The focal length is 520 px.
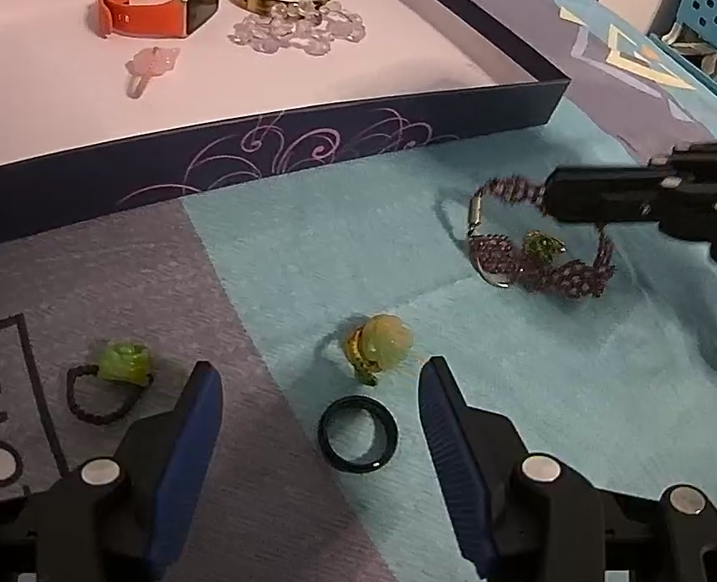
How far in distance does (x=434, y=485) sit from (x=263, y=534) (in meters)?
0.049

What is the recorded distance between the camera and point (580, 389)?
0.551ft

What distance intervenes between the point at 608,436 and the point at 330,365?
100 millimetres

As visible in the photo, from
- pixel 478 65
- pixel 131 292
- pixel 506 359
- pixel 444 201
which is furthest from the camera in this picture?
pixel 478 65

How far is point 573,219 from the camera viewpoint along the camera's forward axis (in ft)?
0.604

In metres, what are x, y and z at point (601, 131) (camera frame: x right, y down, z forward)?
(0.154, -0.095, 0.285)

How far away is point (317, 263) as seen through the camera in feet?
0.559

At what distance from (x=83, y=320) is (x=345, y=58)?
0.191 metres

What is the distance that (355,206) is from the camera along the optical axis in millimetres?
190

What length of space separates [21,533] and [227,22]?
0.863 feet

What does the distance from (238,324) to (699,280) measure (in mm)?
224

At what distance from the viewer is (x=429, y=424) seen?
116 mm

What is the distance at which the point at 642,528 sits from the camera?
6.9 centimetres

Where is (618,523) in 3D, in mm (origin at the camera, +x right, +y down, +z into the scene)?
(43, 39, 71)

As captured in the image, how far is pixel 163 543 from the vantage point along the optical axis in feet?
0.227

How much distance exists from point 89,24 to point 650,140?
35.7 cm

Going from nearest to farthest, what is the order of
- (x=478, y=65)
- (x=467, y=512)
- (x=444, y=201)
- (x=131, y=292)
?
(x=467, y=512)
(x=131, y=292)
(x=444, y=201)
(x=478, y=65)

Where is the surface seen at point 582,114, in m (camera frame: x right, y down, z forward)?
(0.144, -0.108, 0.291)

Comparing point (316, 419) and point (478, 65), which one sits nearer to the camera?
point (316, 419)

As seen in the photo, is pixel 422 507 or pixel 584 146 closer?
pixel 422 507

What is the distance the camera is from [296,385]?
143 millimetres

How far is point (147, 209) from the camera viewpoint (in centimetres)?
16.4

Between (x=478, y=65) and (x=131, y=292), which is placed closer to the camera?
(x=131, y=292)
